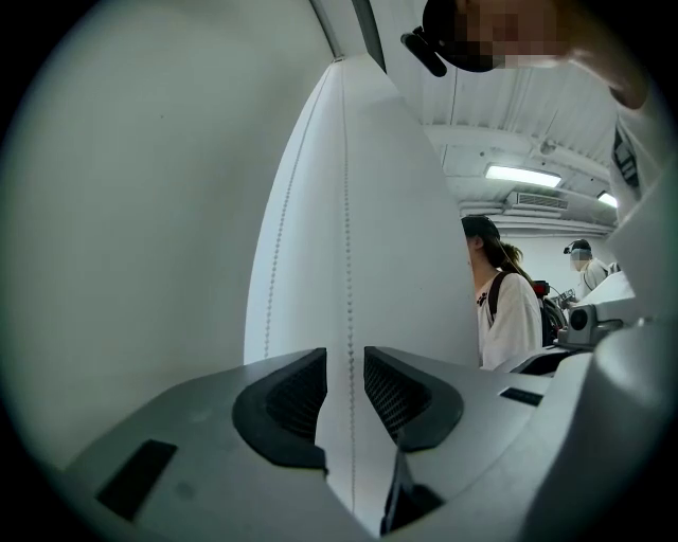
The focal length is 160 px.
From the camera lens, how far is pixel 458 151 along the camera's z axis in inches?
50.76

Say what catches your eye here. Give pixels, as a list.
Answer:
- bead chain (349,266)

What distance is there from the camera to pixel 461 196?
1897 mm

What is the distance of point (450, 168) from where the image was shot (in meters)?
1.529
